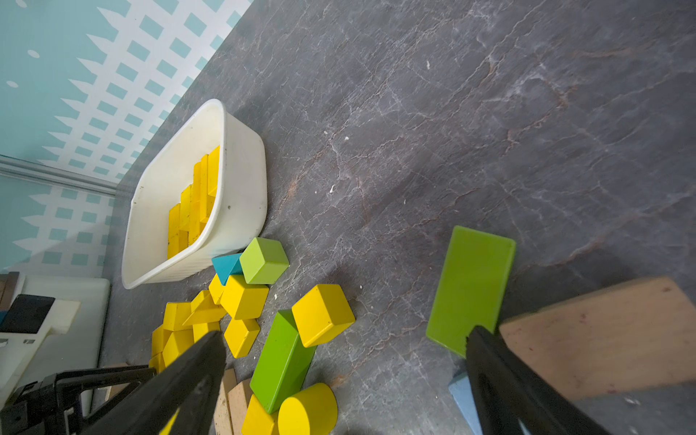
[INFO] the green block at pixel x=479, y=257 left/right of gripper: right
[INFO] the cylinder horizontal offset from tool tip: left 2 centimetres
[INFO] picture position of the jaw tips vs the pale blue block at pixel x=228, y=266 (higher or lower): lower
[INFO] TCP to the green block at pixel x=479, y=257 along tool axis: 4 centimetres
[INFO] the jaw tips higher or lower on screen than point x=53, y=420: higher
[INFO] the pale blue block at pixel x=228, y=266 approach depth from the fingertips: 13 centimetres
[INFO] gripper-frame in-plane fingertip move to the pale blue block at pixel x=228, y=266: left 12 centimetres / down 7 centimetres
